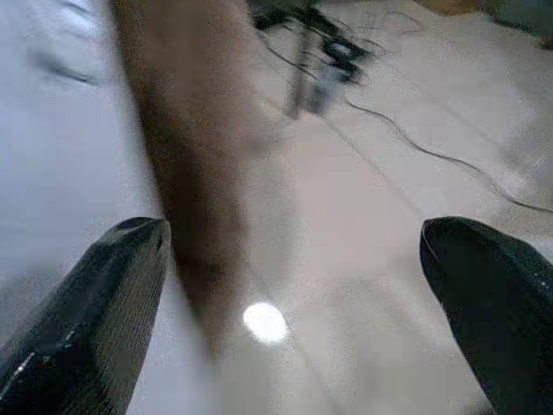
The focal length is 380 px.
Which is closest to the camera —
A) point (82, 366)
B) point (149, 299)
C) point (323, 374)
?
point (82, 366)

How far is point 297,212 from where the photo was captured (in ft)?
3.282

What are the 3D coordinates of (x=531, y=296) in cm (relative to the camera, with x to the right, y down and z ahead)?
(4.4, 1.5, 6.7)

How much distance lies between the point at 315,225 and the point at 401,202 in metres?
0.265

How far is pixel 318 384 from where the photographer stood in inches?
29.23

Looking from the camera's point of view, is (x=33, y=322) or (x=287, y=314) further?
(x=287, y=314)

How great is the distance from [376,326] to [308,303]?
0.151 metres

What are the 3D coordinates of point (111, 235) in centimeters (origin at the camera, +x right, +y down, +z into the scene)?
(-3.7, 0.6, 8.3)

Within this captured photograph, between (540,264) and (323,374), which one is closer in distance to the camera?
(540,264)

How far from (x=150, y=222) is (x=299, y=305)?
0.782 m

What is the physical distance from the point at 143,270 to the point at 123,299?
0.011 m

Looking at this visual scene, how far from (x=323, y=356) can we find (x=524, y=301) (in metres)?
0.768

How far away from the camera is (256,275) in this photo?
2.876ft

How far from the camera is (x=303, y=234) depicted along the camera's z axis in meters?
0.959

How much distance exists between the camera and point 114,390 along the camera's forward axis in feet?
0.220

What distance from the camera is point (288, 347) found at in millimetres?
783

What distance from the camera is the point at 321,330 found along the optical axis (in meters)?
0.814

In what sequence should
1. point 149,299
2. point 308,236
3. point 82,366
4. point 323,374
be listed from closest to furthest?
point 82,366, point 149,299, point 323,374, point 308,236

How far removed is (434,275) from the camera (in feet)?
0.326

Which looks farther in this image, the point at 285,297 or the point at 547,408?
the point at 285,297

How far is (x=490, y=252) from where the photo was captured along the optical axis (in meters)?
0.079

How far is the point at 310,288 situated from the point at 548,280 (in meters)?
0.821

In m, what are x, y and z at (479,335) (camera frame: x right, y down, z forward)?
(0.043, 0.027, 0.082)
